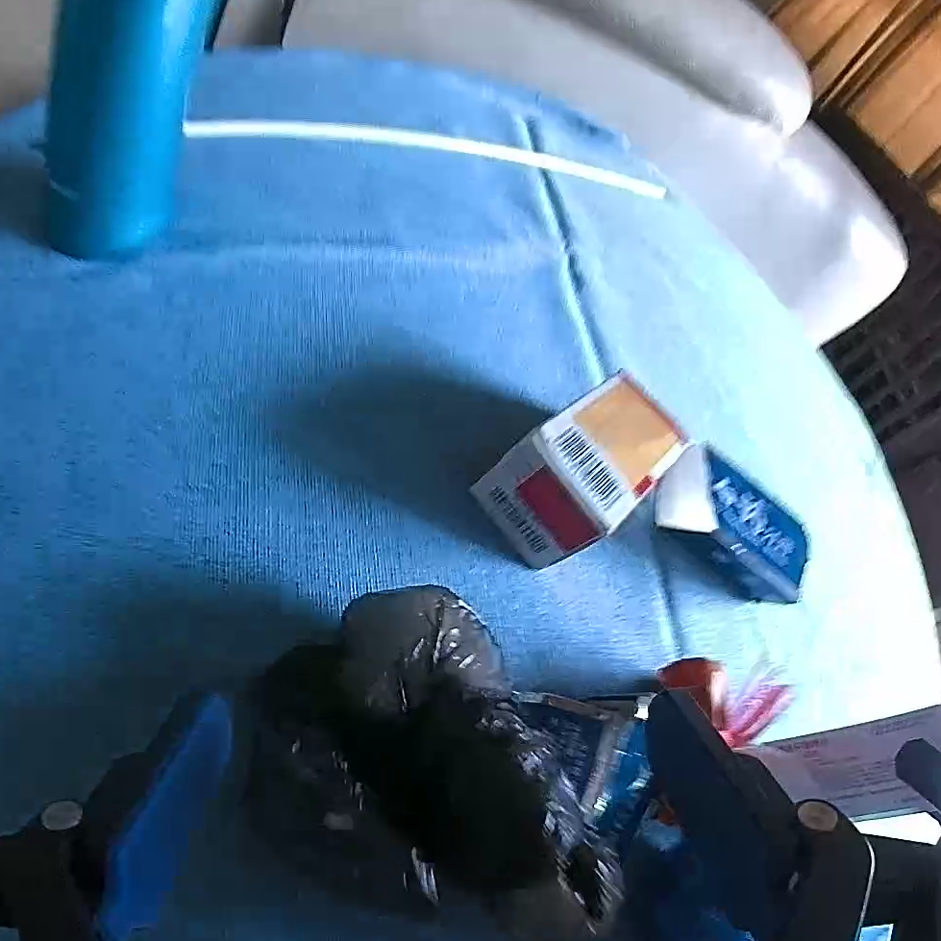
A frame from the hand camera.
Cutting the print down the middle and keeping only the right piece, would you still have most of the blue toothpaste box at (730, 520)? Return JSON.
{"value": "yes"}
Does the blue toothpaste box at (730, 520) come after or before the image centre in a left-to-right scan? Return JSON.
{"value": "after"}
